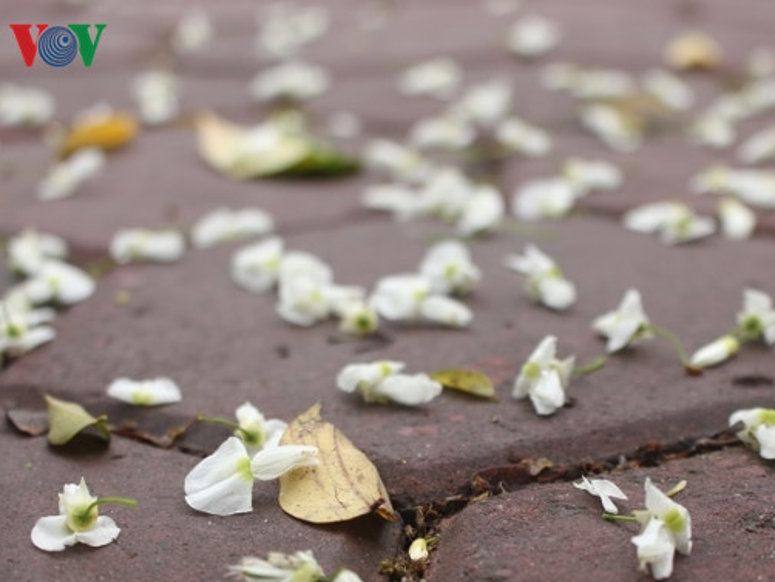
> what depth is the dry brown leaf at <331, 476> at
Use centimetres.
23.5 cm
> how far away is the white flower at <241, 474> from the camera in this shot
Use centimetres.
23.2 cm
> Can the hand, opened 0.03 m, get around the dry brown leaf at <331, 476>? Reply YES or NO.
YES
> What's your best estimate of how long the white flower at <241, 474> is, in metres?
0.020 m
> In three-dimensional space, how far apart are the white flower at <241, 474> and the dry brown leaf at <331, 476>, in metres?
0.013 m
